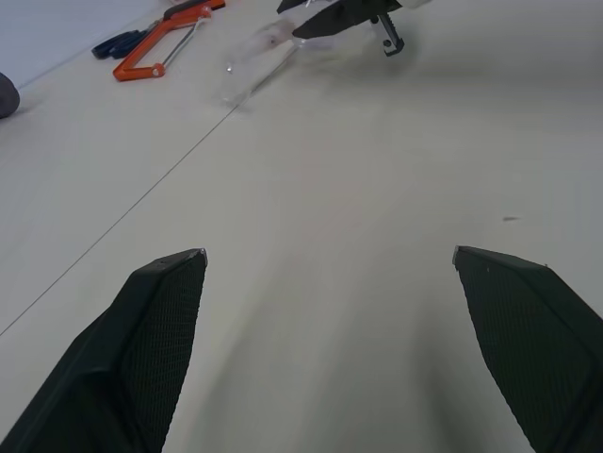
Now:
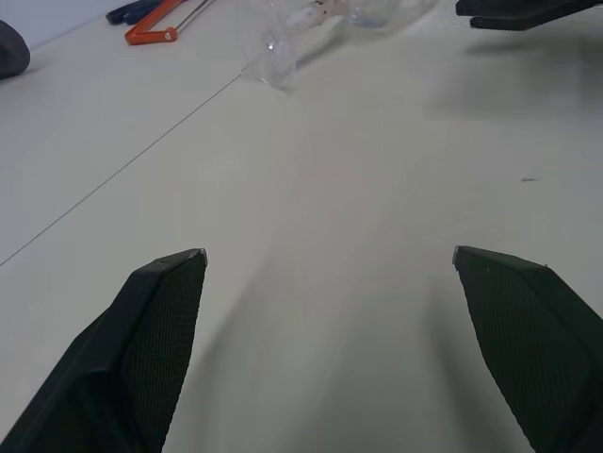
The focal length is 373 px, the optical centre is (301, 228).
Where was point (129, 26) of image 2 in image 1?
[116, 61]
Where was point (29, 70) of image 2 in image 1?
[21, 110]
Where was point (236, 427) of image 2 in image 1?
out of view
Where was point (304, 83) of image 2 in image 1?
[290, 117]
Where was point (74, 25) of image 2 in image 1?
[62, 61]
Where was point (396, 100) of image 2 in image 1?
[377, 132]
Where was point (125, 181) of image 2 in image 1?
[126, 225]
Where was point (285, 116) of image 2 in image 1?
[273, 152]
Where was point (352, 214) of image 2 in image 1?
[343, 251]
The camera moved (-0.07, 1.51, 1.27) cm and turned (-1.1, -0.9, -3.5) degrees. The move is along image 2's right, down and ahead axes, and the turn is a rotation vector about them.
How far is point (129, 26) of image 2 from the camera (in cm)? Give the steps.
In image 1: (116, 61)
Lens distortion: small
Corrected for the turn = (116, 61) rotated by (1.1, 0.9, 3.5) degrees = (132, 43)
Parallax in y = 43 - 26 = 17 px
Pixels from centre = 43 - 228 = -185 px
Depth = (focal length · move down - pixels from centre · move ahead) / parallax = (373 · 1.51 - (-185) · 1.27) / 17 = (563.23 - (-234.95)) / 17 = 798.18 / 17 = 47.0 cm
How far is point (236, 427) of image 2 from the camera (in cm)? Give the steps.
In image 1: out of view, so can't triangulate
Depth by eye ≈ 11.4 cm
